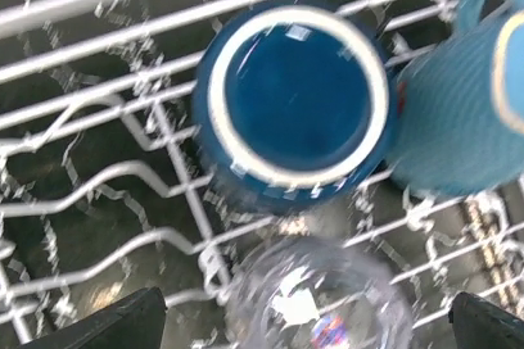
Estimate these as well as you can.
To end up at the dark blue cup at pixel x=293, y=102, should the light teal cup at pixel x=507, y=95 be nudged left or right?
Left
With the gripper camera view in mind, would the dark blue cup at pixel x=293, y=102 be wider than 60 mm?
Yes
